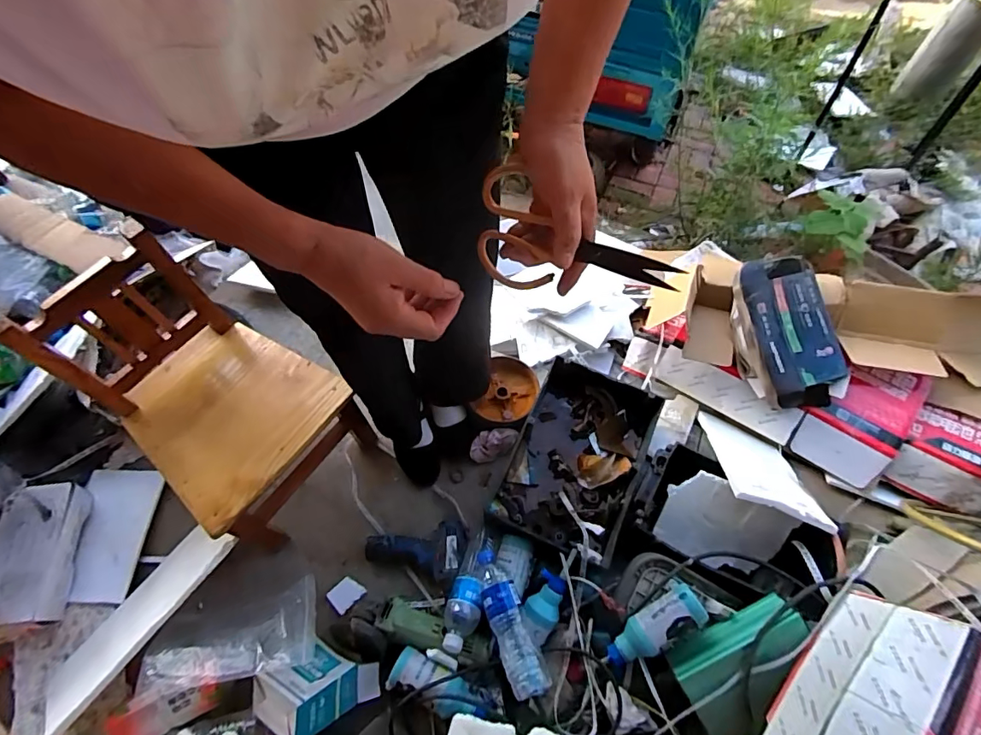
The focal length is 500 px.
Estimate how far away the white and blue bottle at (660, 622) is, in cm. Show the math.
Edges: (607, 658), (700, 600)
True size: about 18.2 cm
Size in the image = sqrt((700 - 607)^2 + (658 - 600)^2) = 110 px
Depth = focal length * true size / size in the image = 500 * 18.2 / 110 = 82.7 cm
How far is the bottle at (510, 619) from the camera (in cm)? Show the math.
Edges: (491, 555), (540, 696)
True size: about 25.2 cm
Size in the image = sqrt((540 - 491)^2 + (696 - 555)^2) = 149 px
Depth = focal length * true size / size in the image = 500 * 25.2 / 149 = 84.6 cm
